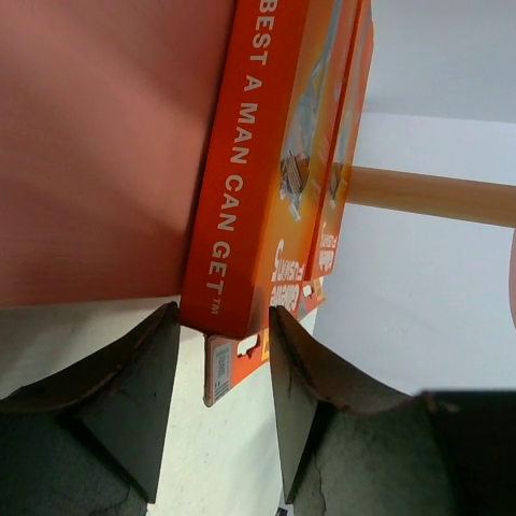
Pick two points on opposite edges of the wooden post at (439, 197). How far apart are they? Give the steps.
True size ≈ 2.7 cm
Edges: (437, 215), (442, 178)
Apparent size = √((442 - 437)² + (215 - 178)²) = 37 px
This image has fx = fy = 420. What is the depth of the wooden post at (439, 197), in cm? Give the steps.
Distance from the camera = focal length × true size / apparent size = 420 × 2.7 / 37 = 30.6 cm
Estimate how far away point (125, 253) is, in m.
0.115
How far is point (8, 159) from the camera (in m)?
0.076
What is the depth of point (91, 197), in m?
0.098
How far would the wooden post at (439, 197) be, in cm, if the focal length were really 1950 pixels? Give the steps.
Distance from the camera = focal length × true size / apparent size = 1950 × 2.7 / 37 = 142.3 cm
